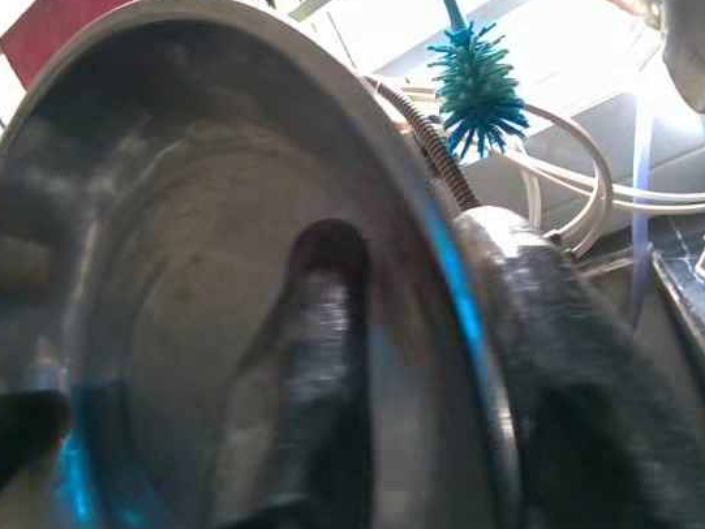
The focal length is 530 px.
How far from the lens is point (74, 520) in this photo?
16.9 cm

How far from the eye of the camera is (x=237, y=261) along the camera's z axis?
150 mm

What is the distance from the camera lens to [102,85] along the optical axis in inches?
5.54

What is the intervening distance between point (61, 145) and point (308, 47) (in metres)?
0.11

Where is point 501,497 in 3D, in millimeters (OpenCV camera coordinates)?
(19, 31, 68)

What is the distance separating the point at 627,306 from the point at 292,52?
43.6 centimetres

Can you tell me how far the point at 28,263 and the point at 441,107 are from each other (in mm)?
271

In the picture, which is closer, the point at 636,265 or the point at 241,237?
the point at 241,237

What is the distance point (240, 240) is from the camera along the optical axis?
0.15 m

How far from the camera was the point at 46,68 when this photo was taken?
0.14 metres

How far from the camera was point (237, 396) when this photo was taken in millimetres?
63

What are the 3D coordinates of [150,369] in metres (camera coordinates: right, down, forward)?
(-0.069, 0.035, 0.175)

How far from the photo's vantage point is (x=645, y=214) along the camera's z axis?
42.1cm

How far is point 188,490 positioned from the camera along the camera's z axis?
163 millimetres

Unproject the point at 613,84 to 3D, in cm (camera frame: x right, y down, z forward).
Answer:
(22.7, -15.8, 44.0)

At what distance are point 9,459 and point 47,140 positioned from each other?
3.78 inches

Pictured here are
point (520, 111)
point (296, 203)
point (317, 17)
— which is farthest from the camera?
point (317, 17)

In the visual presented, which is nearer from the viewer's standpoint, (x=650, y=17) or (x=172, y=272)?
(x=172, y=272)

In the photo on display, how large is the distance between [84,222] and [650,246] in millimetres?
411

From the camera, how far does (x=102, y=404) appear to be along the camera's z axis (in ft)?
0.60

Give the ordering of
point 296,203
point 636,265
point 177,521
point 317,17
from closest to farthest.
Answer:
1. point 296,203
2. point 177,521
3. point 636,265
4. point 317,17

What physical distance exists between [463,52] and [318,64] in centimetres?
29.0

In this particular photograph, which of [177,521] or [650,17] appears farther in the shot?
[650,17]
